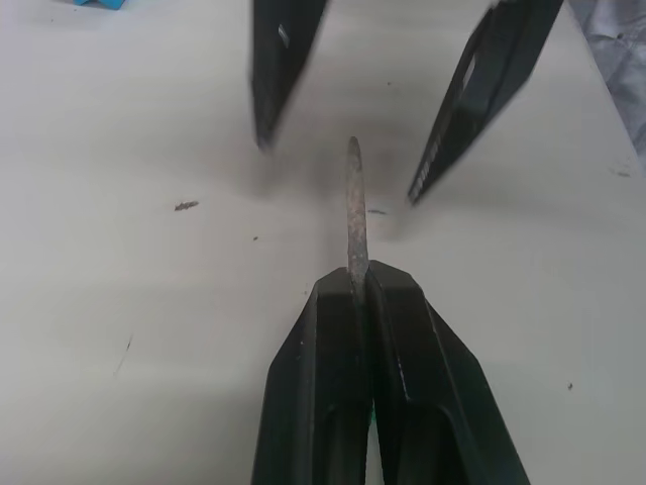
Which one is closer to the lens, point (241,225) or point (246,360), in this image? Answer in a sentence. Point (246,360) is closer to the camera.
Which one is closer to the lens, point (387,463) or point (93,385), in this image? Answer in a sentence. Point (387,463) is closer to the camera.
Roughly how far is point (93,385) from point (241,225) in the actual scene? Tell me briefly. Best guess: 0.055 m.
Distance from camera to point (259,272): does it exceed 0.06 m? Write 1 for yes and 0 for no. 1
What depth does the camera see point (265,200) at? Tell me briefly. Around 0.123 m.
distance camera point (225,288)
Tell me briefly. 0.107 m, roughly.
what is distance between point (259,272) and point (225,288)
Tell me briefly. Around 0.010 m.
What's the as-the-crow-flies distance from point (387,463) to point (246,360)? Tell me briefly. Just about 0.044 m.
